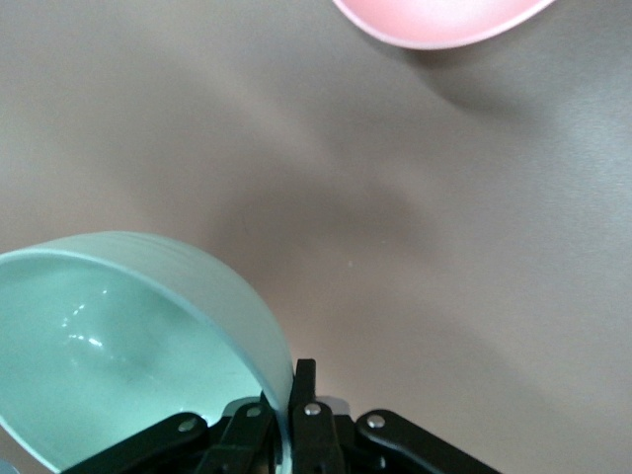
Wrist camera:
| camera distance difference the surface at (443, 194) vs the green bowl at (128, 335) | 2.3 inches |
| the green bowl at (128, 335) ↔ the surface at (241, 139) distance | 6.4 inches |
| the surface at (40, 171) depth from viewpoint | 15.2 inches |
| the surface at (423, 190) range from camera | 9.3 inches |
